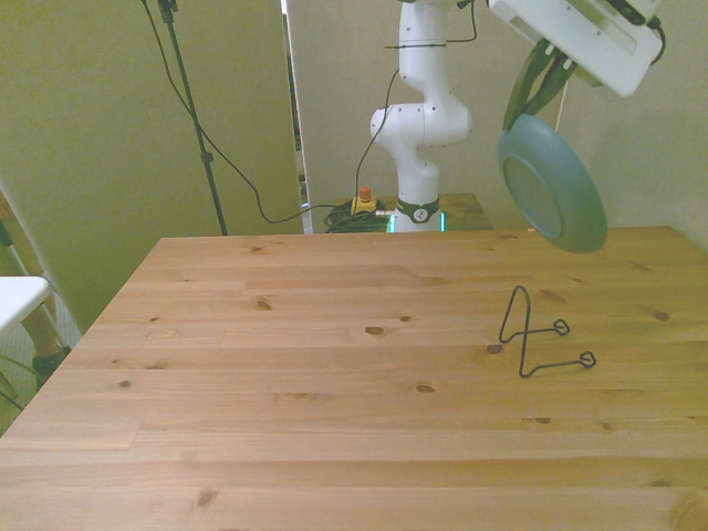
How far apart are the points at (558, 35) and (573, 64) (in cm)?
3.8
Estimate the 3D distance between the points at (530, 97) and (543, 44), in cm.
5.8
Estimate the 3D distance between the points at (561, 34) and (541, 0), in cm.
4.3
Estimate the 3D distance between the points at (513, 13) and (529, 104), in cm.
9.9
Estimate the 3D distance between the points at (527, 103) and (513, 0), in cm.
10.8
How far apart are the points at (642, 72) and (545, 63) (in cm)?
11.3
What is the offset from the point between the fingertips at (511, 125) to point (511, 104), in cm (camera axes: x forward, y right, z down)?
-0.1, -0.1, -2.4
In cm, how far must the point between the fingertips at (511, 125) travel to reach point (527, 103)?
2.8
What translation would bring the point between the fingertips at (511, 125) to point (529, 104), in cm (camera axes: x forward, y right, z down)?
-0.7, 1.8, -2.2
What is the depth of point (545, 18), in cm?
47.4
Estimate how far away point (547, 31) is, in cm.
47.9
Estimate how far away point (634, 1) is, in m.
0.473
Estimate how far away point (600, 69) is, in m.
0.492
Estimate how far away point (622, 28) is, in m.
0.486
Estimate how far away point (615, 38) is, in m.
0.488
